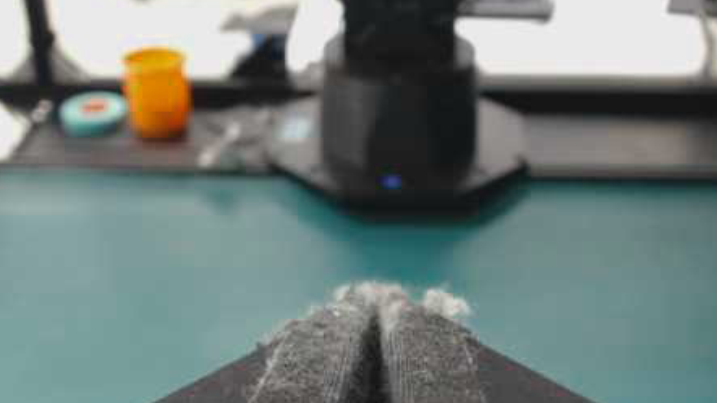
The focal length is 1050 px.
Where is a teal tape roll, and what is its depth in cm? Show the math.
Position in the image: (93, 115)
Endpoints: (59, 114), (125, 114)
Apparent span = 125 - 59 = 66 px
Real span ≈ 5.5 cm
Depth = focal length × real span / apparent span = 1050 × 5.5 / 66 = 87.5 cm
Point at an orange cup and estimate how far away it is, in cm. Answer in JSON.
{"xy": [157, 91], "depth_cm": 86.4}
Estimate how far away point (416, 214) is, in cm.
79.0
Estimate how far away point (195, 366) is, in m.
0.620
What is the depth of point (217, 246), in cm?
73.8
